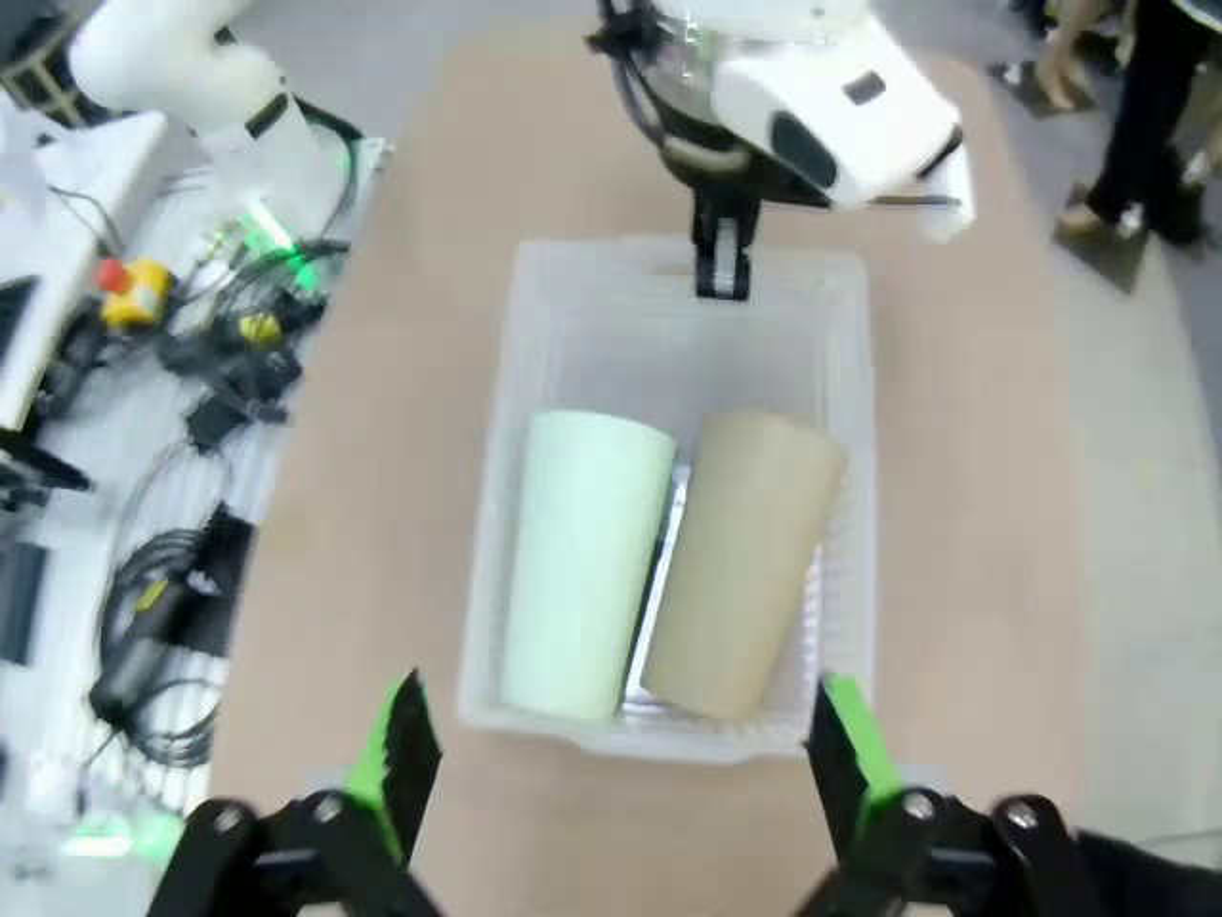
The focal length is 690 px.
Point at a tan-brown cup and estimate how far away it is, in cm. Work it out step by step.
Position in the image: (766, 469)
Opposite edges: (701, 713), (782, 417)
Apparent size = sqrt((782 - 701)^2 + (713 - 417)^2) = 307 px
True size ≈ 15.4 cm
Depth = focal length * true size / apparent size = 690 * 15.4 / 307 = 34.6 cm
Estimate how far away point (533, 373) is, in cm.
44.9
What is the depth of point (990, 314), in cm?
46.9
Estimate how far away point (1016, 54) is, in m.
1.747
